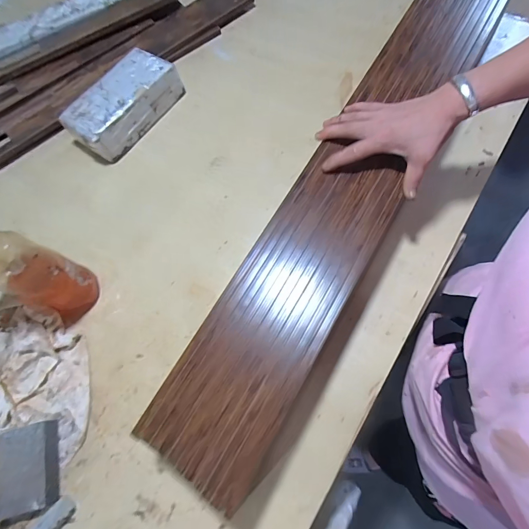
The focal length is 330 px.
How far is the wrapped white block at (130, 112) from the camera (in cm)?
61.0
